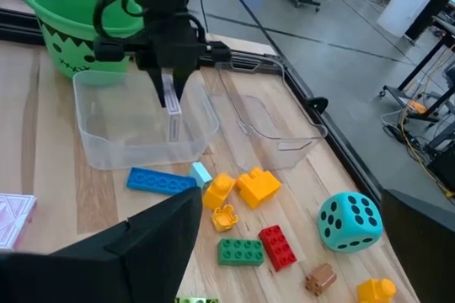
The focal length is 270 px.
Which lies at a greater distance from the gripper's fingertips, the orange brick seen at column 259, row 184 or the green brick seen at column 239, row 252?
A. the orange brick B. the green brick
=> A.
In the wrist camera's frame, what's the left/right, up/down and forward/back translation from the orange brick seen at column 259, row 184 to the blue brick seen at column 147, row 180?
A. 16.6 centimetres to the left; 1.4 centimetres up; 6.6 centimetres back B. 16.6 centimetres to the right; 1.4 centimetres up; 6.6 centimetres back
=> A.
Hey, can you tell me whether the gripper is to the left of the cyan die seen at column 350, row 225?
A. No B. Yes
=> B.
